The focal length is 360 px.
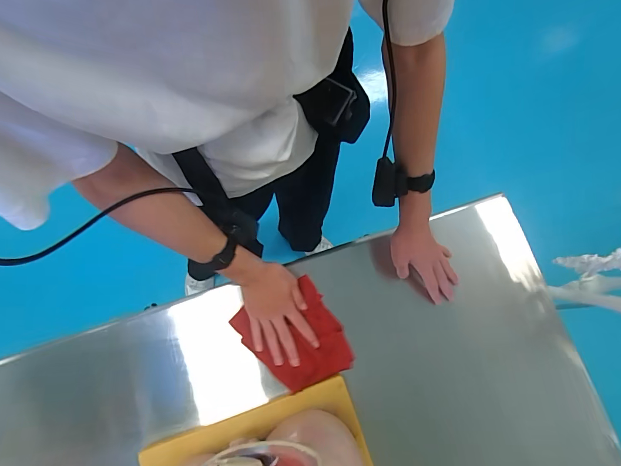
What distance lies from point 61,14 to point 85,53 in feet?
0.090

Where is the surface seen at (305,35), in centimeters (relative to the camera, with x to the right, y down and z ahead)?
(-0.4, -17.2, 31.6)

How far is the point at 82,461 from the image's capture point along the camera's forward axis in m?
0.928

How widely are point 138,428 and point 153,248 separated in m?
0.763

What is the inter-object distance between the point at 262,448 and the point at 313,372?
0.500 feet

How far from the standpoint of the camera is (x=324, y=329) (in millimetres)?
629

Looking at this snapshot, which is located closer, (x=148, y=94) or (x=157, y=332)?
(x=148, y=94)

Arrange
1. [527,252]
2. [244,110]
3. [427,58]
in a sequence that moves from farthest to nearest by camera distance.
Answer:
[527,252] → [427,58] → [244,110]

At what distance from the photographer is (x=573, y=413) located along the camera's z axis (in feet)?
2.166

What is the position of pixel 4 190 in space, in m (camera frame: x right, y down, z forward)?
(-0.234, -0.033, 0.277)

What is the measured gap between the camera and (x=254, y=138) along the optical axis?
46.1cm

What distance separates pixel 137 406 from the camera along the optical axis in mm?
1180

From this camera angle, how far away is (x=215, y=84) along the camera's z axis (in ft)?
1.061

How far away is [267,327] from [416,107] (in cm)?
42.1

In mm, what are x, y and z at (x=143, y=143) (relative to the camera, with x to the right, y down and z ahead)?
(-152, -81, 328)

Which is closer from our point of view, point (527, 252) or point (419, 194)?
point (419, 194)

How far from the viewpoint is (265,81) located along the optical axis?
13.05 inches

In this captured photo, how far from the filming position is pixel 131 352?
1307 millimetres

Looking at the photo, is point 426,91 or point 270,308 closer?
point 426,91

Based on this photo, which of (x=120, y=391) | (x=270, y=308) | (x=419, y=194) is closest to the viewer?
(x=419, y=194)

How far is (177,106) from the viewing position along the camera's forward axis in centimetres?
32.3

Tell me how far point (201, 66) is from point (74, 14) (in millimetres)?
95

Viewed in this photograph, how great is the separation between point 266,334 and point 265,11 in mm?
492
